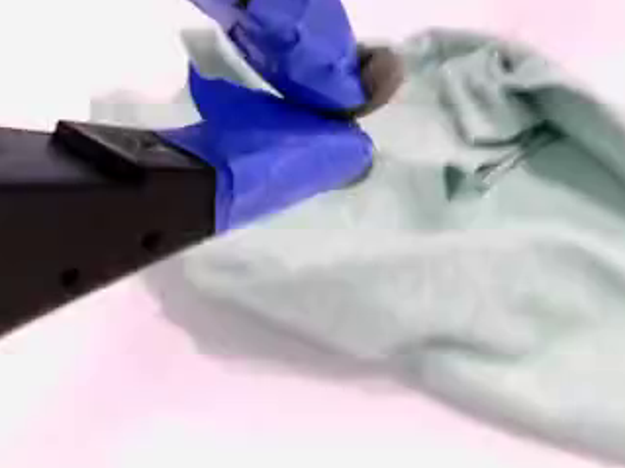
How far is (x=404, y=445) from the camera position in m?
0.178

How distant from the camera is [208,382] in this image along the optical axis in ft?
0.660

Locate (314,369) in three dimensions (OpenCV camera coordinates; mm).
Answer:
(1, 33, 196)

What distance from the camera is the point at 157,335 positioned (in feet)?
0.705

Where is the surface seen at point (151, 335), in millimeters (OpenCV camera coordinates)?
(-37, 26, 215)

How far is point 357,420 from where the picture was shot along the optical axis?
18.5 centimetres

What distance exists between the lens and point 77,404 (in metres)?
0.206

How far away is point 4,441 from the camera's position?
205 millimetres

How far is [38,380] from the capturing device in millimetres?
214

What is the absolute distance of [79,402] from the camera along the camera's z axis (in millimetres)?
207

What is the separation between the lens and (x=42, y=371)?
216 millimetres
